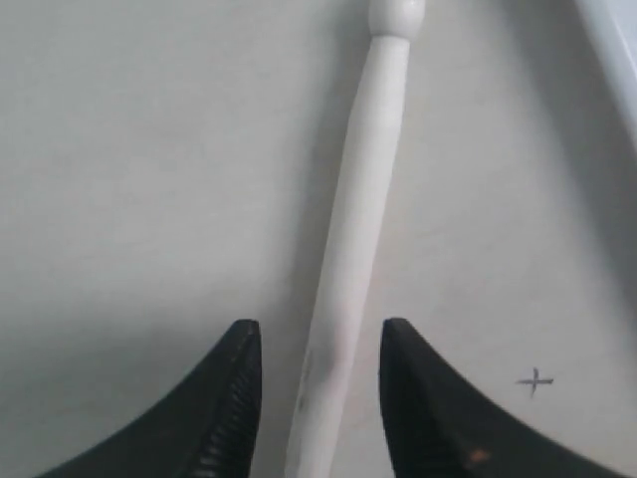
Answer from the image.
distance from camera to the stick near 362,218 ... 5 in
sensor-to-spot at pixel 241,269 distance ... 6 in
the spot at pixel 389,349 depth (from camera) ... 4 in
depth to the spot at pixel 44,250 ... 7 in
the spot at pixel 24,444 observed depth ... 7 in
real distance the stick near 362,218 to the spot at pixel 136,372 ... 4 in
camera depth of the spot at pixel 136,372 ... 7 in
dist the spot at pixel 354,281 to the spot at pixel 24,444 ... 5 in
